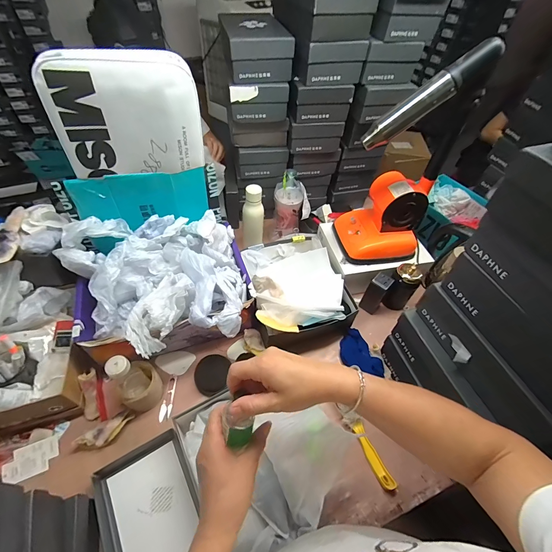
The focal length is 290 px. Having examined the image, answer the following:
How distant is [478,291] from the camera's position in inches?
20.12

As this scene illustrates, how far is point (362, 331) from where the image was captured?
2.826ft

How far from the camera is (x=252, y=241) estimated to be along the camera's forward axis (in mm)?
964

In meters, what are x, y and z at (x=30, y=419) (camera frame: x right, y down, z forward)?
(-0.523, 0.306, 0.622)

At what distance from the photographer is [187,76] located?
56.9 centimetres

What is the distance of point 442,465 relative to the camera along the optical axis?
1.089 feet

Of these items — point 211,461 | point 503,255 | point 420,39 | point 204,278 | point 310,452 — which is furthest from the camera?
point 420,39

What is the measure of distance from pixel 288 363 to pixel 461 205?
1.060 meters

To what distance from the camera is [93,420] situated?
65.0 cm

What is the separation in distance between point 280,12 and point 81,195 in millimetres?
721

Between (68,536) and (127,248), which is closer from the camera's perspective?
(68,536)

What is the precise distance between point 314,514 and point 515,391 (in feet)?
1.285

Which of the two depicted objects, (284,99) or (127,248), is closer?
(127,248)

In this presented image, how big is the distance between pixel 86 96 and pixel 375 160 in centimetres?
84.0

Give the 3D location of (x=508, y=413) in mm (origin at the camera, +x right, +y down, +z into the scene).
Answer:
(393, 232, 494)

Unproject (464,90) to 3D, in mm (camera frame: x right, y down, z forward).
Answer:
(386, -379, 598)

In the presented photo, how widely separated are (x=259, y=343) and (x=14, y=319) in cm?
56.5

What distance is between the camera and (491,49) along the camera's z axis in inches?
20.63

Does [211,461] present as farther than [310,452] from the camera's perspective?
No

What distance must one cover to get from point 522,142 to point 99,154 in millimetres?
1310

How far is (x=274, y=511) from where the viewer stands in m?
0.511

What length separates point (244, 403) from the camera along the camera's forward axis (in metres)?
0.331

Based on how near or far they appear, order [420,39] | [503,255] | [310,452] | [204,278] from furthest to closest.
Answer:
1. [420,39]
2. [204,278]
3. [310,452]
4. [503,255]
